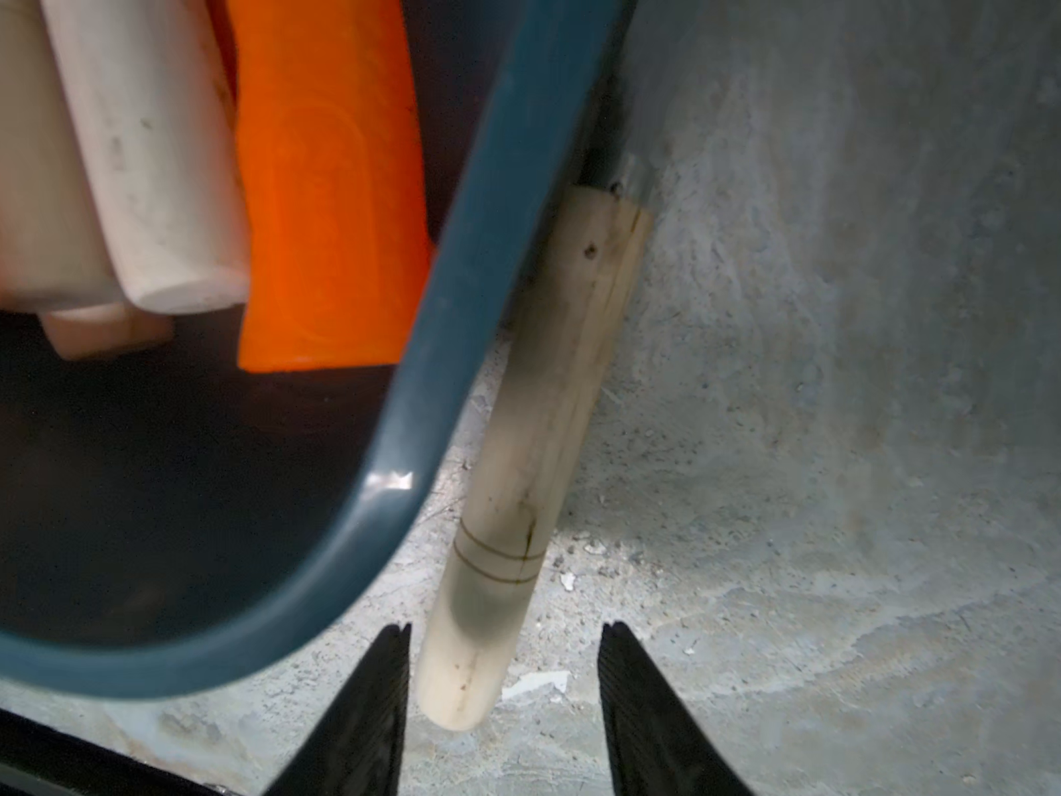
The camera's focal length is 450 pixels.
the loose sickle @ 536,426_width: 2.2 cm.
lens-to-loose sickle @ 536,426 distance: 9.9 cm.
